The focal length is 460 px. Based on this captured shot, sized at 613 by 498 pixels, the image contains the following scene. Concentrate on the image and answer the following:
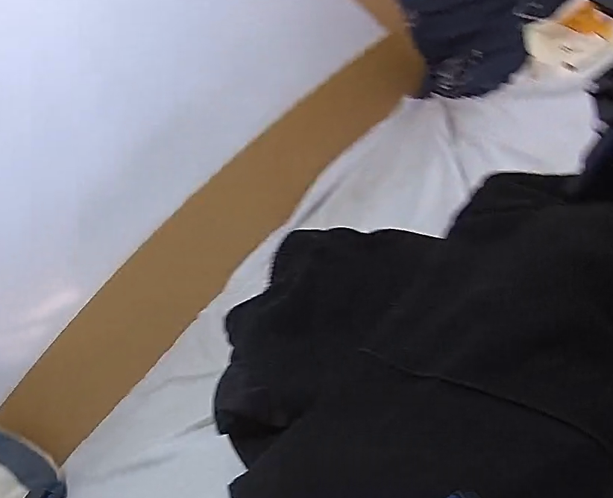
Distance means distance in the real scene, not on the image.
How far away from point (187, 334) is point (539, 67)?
2.802 feet

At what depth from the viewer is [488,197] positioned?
278 millimetres

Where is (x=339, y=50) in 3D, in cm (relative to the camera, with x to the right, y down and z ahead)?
(10.5, -56.3, 119.8)

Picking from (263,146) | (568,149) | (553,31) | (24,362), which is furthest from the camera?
(263,146)

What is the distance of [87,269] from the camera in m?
0.963

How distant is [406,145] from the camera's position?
2.843ft

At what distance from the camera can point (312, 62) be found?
1169 mm

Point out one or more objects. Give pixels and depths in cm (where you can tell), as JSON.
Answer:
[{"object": "black sweatshirt", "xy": [453, 383]}, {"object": "navy garment", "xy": [462, 33], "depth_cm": 96.6}]

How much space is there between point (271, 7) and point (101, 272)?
0.836 metres

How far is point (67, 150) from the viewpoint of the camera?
95.7 centimetres

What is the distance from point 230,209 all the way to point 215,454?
2.522ft

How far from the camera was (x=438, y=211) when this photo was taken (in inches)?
17.90

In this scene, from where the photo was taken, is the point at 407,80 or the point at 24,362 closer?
the point at 24,362

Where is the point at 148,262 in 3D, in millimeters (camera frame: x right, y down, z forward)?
(-357, 22, 999)

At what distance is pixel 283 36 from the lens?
3.751ft

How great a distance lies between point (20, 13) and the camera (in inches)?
35.60

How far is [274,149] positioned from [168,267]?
388 mm

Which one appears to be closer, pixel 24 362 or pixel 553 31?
pixel 553 31
